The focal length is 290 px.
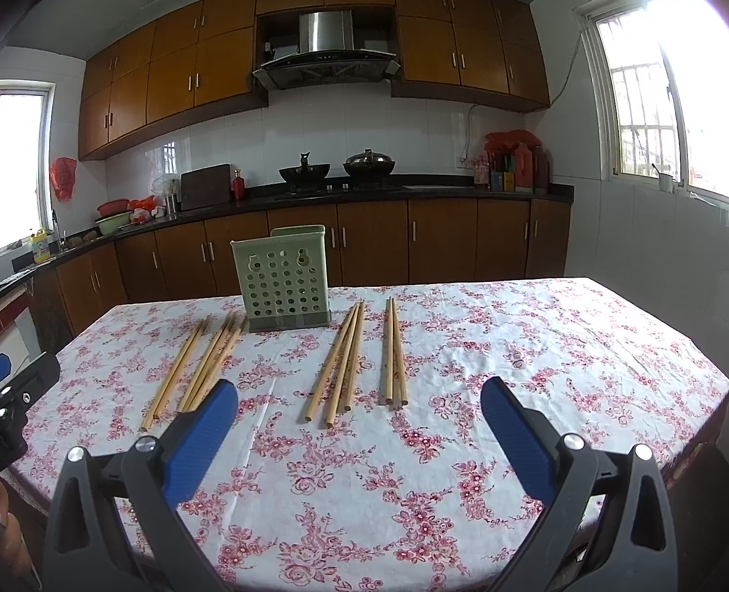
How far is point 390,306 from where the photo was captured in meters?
0.479

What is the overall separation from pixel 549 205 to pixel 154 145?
2926 mm

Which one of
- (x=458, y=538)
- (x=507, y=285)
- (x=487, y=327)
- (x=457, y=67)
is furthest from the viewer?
(x=457, y=67)

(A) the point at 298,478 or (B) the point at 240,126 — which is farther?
(B) the point at 240,126

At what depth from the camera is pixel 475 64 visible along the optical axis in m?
1.348

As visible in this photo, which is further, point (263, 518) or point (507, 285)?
point (507, 285)

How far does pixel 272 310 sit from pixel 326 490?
0.282m

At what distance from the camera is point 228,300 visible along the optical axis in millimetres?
529

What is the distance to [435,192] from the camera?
147.9 centimetres

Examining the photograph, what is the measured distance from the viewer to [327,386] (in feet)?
0.992

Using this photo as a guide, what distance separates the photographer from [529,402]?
0.253 metres

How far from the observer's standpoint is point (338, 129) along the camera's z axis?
180.1cm

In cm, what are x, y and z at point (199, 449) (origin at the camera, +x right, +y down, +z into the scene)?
(-5.3, 4.9, 7.4)

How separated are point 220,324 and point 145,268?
5.108 ft

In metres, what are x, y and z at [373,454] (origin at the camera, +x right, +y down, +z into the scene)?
(0.008, 0.131, 0.218)

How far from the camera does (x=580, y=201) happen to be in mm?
1446

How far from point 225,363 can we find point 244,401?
0.280 feet

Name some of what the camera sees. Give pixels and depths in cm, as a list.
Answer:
- floral-clothed table (529, 352): 33.5 cm
- pale green perforated utensil holder (286, 281): 39.9 cm
